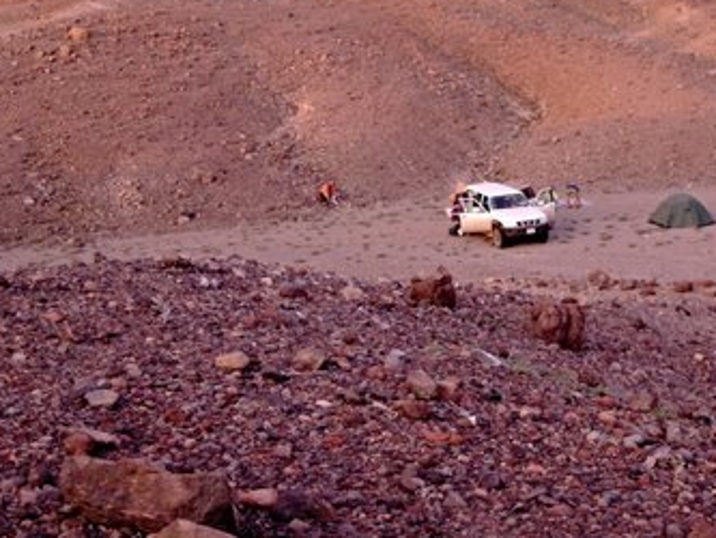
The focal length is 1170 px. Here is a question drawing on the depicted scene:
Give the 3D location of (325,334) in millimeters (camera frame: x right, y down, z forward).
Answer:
(-249, 519, 9456)

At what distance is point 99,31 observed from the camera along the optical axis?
111 ft

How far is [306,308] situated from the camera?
1049 centimetres

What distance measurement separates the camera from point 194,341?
29.4 ft

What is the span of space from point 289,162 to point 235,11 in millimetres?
11450

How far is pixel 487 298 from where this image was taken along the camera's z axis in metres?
12.9

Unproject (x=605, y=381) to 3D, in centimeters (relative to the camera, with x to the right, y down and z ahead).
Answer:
(202, 92, 948)

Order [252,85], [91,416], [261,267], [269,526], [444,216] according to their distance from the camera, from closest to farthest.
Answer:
[269,526] < [91,416] < [261,267] < [444,216] < [252,85]

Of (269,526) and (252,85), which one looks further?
(252,85)

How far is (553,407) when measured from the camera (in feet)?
26.7

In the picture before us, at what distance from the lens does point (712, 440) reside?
7.80 metres

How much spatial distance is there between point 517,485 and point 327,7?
33.8 m

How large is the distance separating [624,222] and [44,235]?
458 inches

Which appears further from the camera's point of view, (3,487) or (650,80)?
(650,80)

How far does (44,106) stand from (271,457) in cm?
2389

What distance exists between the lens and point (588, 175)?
27.1m

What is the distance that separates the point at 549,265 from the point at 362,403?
42.4ft

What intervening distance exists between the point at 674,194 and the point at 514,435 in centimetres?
1700

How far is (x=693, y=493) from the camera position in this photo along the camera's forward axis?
6810mm

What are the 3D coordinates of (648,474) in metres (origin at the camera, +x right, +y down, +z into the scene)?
(1.76, 1.24, 7.04)

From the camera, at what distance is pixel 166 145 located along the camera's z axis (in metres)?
27.6

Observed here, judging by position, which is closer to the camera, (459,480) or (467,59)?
(459,480)

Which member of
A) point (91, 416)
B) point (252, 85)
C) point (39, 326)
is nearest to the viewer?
point (91, 416)
